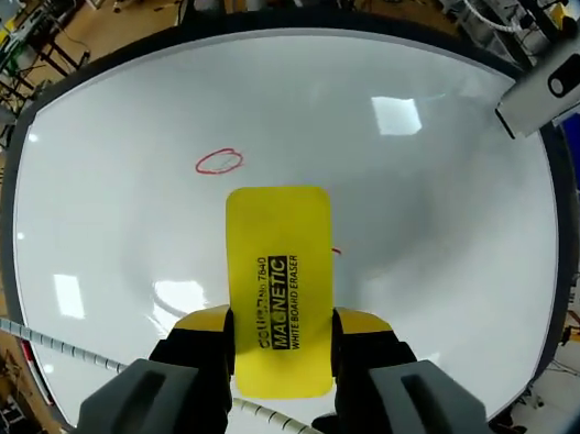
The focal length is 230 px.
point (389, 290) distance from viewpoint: 7 inches.
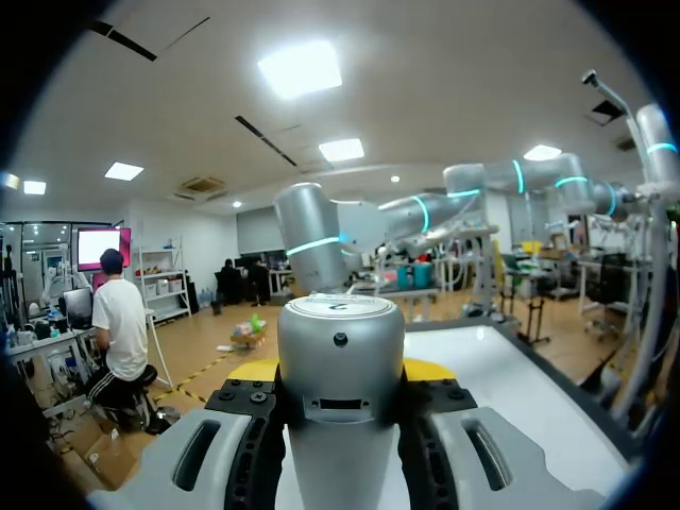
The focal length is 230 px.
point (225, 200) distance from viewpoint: 172 inches.
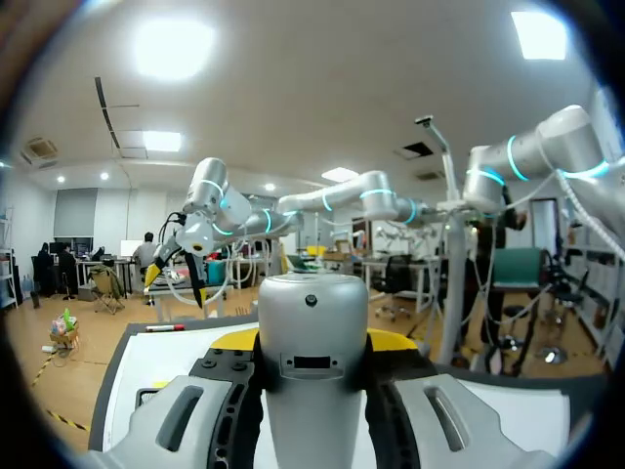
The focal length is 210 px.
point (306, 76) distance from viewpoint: 60 inches.
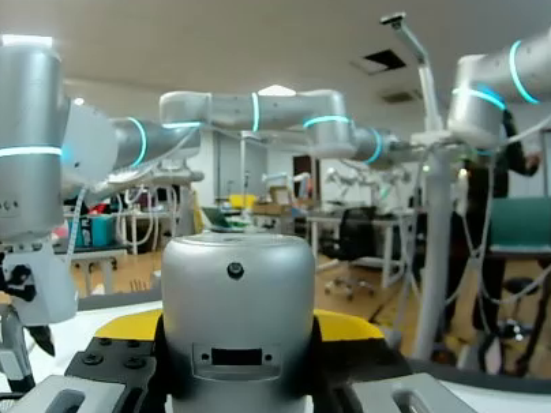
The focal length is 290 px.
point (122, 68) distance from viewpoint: 115 inches.
